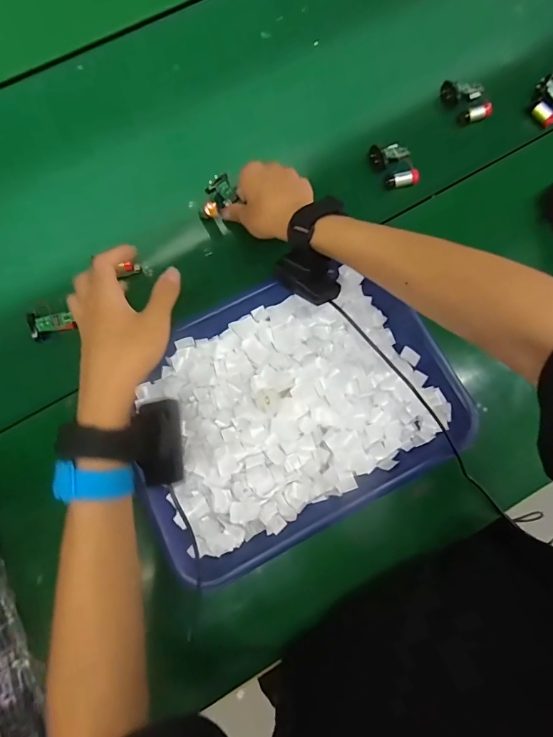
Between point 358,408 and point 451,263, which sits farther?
point 358,408

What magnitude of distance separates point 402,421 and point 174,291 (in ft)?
0.86

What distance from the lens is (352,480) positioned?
0.41m

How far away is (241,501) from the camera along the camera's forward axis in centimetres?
40.4

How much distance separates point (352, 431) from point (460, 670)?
0.24 m

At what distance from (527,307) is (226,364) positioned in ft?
0.92

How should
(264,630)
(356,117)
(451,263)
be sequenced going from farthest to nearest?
(356,117) > (264,630) > (451,263)

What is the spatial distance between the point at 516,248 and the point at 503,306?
0.32m

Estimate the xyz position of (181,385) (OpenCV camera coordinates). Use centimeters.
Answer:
(-10.2, 1.9, 43.1)

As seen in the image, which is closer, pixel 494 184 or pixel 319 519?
pixel 319 519

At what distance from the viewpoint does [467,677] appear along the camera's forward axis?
0.37m

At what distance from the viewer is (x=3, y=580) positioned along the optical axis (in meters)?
0.40

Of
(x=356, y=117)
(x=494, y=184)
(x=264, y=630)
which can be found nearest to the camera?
(x=264, y=630)

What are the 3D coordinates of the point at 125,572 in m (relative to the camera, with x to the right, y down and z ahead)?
(-0.109, 0.147, 0.291)

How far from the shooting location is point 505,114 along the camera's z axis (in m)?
0.52

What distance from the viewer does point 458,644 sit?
385 mm

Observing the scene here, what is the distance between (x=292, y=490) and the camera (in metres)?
0.41

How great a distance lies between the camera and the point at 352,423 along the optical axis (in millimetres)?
416

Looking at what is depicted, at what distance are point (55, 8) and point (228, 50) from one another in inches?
10.48

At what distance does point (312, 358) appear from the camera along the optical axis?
0.44m

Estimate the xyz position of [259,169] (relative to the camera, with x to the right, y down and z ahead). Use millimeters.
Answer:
(-17, -205, 417)

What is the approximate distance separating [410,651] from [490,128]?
623 millimetres

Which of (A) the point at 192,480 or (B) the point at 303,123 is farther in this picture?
(B) the point at 303,123
